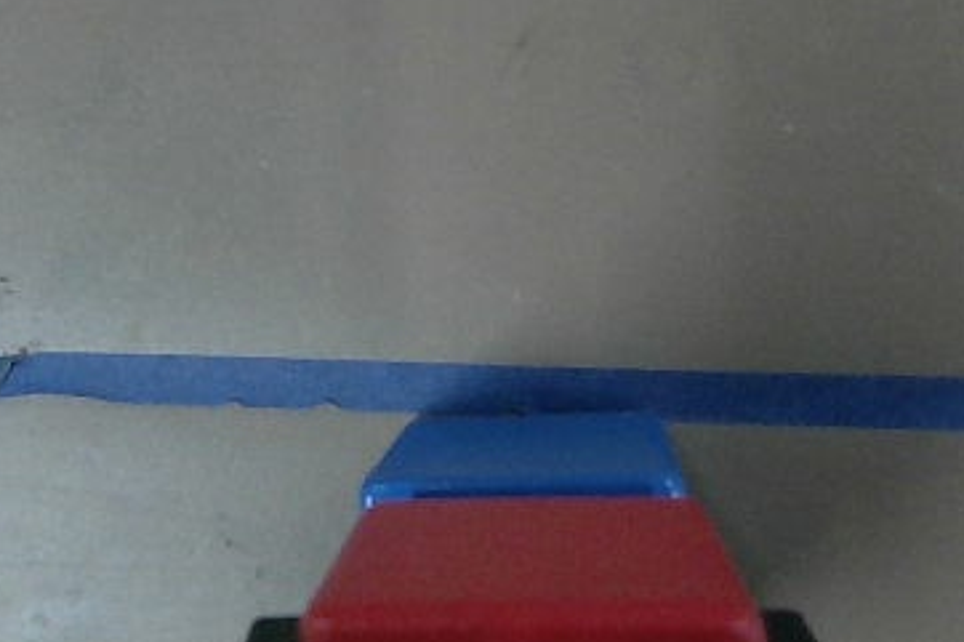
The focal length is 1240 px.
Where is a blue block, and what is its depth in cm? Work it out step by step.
Position in the image: (589, 454)
Edges: (383, 463), (673, 453)
Span in the image = sqrt((673 - 383)^2 + (463 - 453)^2) = 290 px
Real span ≈ 4.7 cm
Distance = focal length * real span / span in the image = 1240 * 4.7 / 290 = 20.1 cm
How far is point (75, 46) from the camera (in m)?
0.244
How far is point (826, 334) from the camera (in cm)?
22.9
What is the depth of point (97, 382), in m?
0.246
